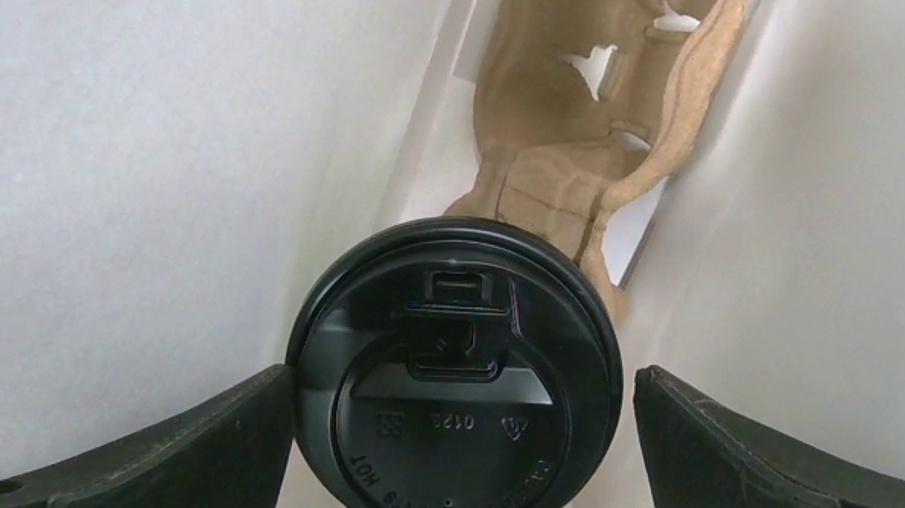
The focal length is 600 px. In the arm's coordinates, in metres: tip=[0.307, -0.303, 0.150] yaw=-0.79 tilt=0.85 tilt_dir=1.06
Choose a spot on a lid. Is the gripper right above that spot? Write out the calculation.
Lid: at (454, 350)
Where the gripper would land: (465, 380)
Error right in the image ≈ 0.000 m
Error up in the image ≈ 0.008 m
Image right, in the arm's axes = (cos(yaw), sin(yaw)) = (cos(-0.79), sin(-0.79)) = (0.704, -0.710)
Image up, in the arm's axes = (-sin(yaw), cos(yaw)) = (0.710, 0.704)
Move = error right × image right + error up × image up = 0.000 × (0.704, -0.710) + 0.008 × (0.710, 0.704) = (0.006, 0.006) m
New position = tip + move = (0.307, -0.303) + (0.006, 0.006) = (0.313, -0.297) m
Distance to move = √(0.006² + 0.006²) = 0.008 m
Lined up (within 0.02 m)? 0.008 < 0.02, so yes
